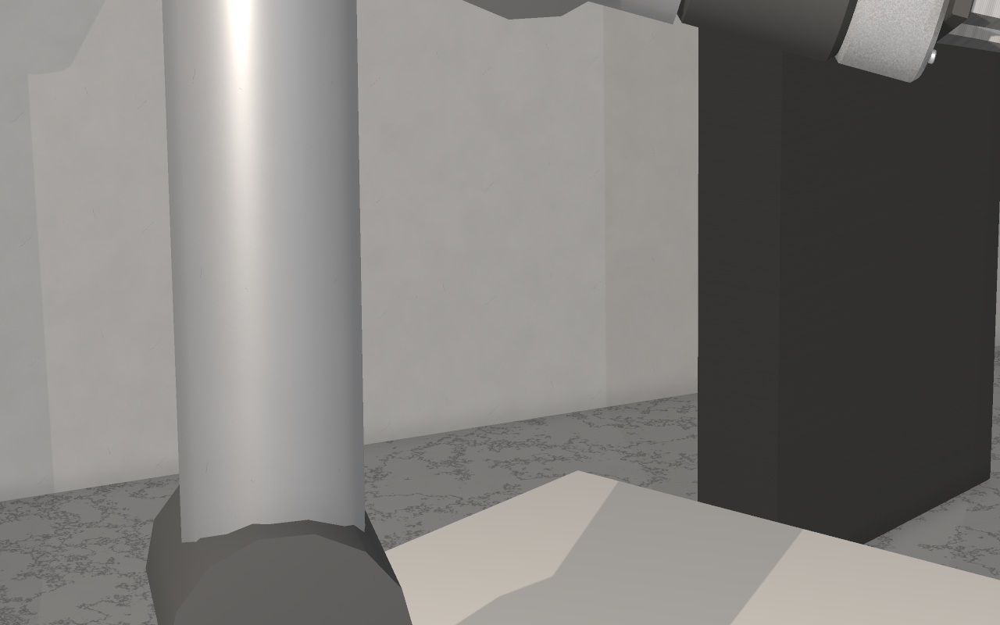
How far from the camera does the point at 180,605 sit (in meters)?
0.848

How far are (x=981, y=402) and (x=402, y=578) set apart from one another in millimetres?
2746

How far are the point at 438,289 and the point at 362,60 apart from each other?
0.412 metres

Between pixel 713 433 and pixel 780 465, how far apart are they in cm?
11.3

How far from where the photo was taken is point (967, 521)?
12.940 feet

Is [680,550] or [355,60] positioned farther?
[680,550]

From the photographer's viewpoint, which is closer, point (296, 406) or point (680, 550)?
point (296, 406)

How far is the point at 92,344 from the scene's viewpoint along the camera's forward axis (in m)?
4.107

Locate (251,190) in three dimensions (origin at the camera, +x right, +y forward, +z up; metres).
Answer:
(-0.079, 0.831, 0.039)

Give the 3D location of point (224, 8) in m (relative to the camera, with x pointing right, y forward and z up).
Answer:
(-0.086, 0.816, 0.095)

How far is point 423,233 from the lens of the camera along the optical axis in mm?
4291

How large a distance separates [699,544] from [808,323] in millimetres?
2198

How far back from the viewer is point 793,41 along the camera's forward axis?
0.908m

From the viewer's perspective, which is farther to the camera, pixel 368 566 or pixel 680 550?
pixel 680 550

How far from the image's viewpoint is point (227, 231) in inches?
32.91

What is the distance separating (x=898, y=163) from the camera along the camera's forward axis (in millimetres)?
3751

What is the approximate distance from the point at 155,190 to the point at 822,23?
3.255m

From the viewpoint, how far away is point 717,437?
369.8cm

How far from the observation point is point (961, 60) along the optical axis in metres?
3.837

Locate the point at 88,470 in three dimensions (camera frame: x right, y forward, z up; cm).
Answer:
(-65.3, 415.6, -25.1)

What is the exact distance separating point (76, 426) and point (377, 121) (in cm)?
68.2
